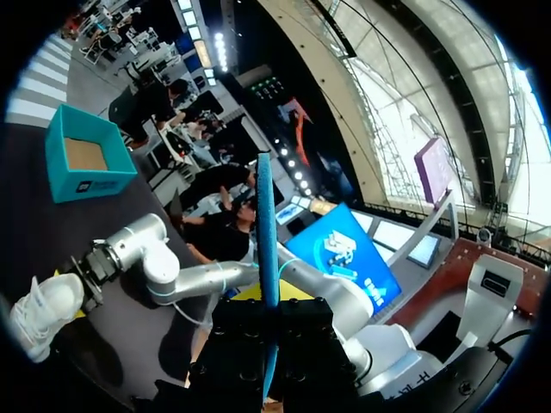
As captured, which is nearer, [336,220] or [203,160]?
[336,220]

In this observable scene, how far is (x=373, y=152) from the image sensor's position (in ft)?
16.825

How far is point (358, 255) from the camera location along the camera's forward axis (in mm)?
1401

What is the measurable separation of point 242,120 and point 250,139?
0.690m

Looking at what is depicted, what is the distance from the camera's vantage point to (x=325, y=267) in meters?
1.423

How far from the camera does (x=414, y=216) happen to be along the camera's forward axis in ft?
11.742

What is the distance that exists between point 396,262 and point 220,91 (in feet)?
20.915

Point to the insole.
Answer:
(265, 206)

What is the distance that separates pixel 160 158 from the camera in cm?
270.2

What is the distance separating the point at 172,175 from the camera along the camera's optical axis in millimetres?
2260

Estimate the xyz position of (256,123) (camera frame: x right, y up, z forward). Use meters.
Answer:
(-0.561, 2.753, 5.265)

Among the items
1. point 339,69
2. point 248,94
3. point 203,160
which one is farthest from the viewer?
point 248,94

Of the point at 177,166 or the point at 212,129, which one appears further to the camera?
the point at 212,129

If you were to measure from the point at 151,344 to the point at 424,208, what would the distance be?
17.115 ft

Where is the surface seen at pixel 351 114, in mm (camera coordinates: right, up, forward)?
(2404, 2995, 4695)

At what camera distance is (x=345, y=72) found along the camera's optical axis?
4046mm

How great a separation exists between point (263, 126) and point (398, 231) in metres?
4.746

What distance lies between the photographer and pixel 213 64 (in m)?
4.446
